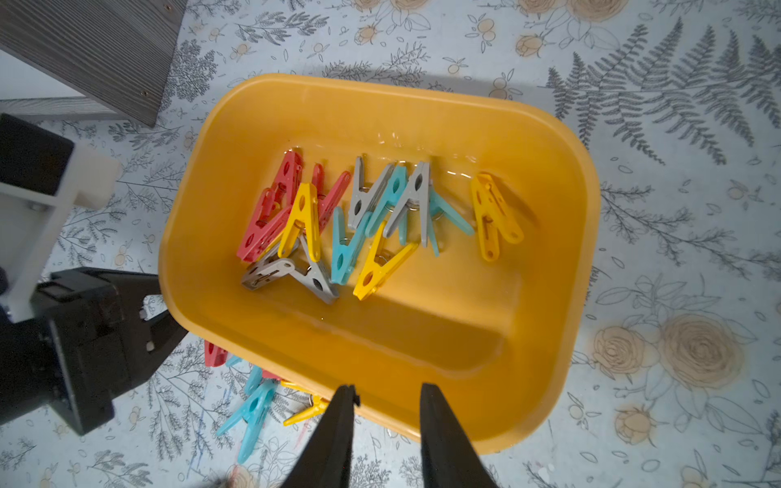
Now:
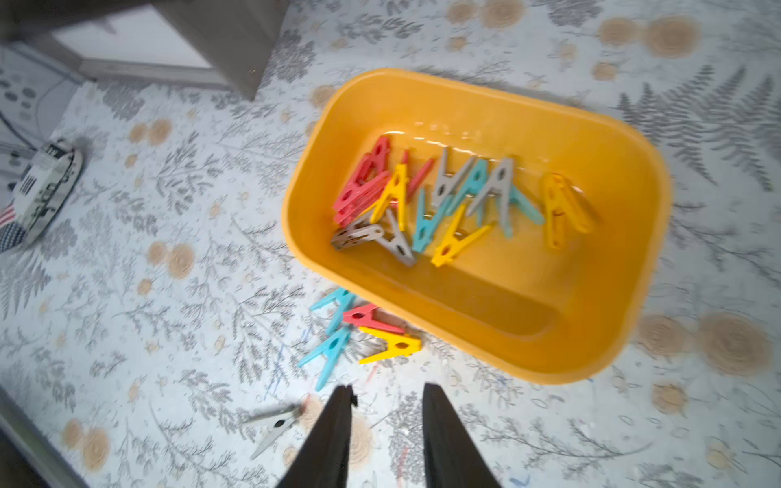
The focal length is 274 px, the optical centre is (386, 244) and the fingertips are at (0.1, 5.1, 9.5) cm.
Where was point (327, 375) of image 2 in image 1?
[253, 441]
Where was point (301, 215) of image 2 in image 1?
[186, 261]
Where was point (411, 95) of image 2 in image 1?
[304, 101]
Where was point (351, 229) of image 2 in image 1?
[261, 265]
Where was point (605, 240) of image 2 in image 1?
[541, 246]
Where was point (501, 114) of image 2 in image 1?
[409, 112]
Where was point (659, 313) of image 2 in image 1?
[614, 324]
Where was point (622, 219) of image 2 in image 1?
[555, 220]
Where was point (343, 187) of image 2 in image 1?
[251, 216]
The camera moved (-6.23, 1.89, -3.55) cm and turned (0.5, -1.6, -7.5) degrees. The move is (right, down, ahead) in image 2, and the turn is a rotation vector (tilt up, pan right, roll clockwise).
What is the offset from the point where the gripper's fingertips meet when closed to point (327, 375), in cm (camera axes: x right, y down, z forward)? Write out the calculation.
Match in image 1: (253, 441)
Lens distortion: small
Without the rotation = (253, 441) rotated by (-0.5, 1.6, 7.5) degrees = (237, 423)
Shift in x = 237 - 327 = -90 px
Pixels from centre = 237 - 386 = -149 px
Depth = (focal length × move right - pixels from centre × move ahead) / shift = (274 × (-6.23) - (-149) × (-3.55)) / (-90) = (-1707.02 - 528.95) / (-90) = -2235.97 / (-90) = 24.8 cm
Right of the camera ≈ -5.3 cm
Down from the camera ≈ 11.1 cm
Offset = (right, down, depth) - fingertips = (-5.3, 11.1, 24.8) - (0.1, 5.1, 9.5) = (-5.4, 6.0, 15.3) cm
Would the fingertips close on that exact spot? no
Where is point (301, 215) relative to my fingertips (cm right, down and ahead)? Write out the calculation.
Match in image 1: (186, 261)
Lens distortion: small
Without the rotation = (186, 261) rotated by (-0.5, 1.6, 7.5) degrees = (197, 238)
Shift in x = 197 - 301 = -104 px
Pixels from centre = 197 - 386 = -189 px
Depth = (focal length × move right - pixels from centre × move ahead) / shift = (274 × (-6.23) - (-189) × (-3.55)) / (-104) = (-1707.02 - 670.95) / (-104) = -2377.97 / (-104) = 22.9 cm
Right of the camera ≈ -7.1 cm
Down from the camera ≈ -2.2 cm
Offset = (right, down, depth) - fingertips = (-7.1, -2.2, 22.9) - (0.1, 5.1, 9.5) = (-7.2, -7.3, 13.4) cm
Would the fingertips close on that exact spot? no
